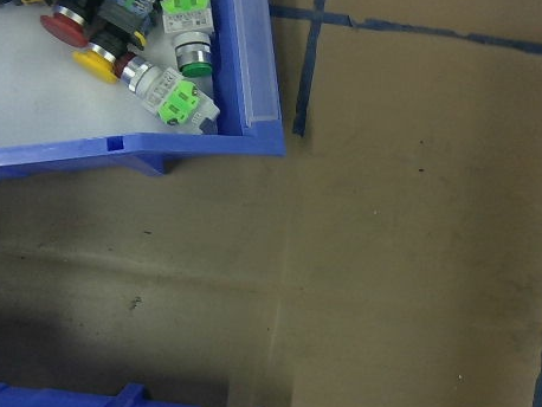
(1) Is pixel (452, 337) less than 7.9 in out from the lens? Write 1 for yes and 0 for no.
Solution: 0
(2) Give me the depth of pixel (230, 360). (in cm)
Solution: It's 46 cm away.
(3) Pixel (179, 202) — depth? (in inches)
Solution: Estimated at 18 in.
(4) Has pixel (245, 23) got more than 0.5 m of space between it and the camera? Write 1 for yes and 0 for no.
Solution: 0
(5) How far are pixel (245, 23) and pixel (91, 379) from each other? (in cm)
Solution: The distance is about 32 cm.
